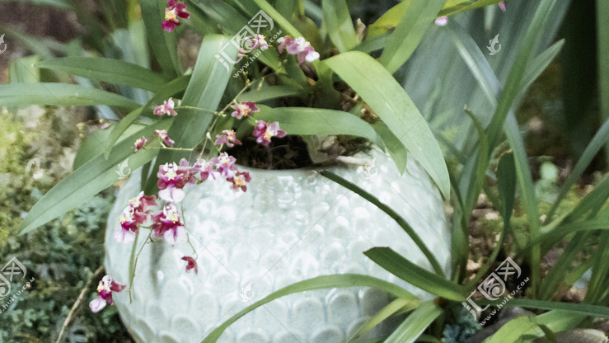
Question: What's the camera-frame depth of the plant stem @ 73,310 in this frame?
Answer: 641 mm

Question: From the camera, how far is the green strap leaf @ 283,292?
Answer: 498 mm

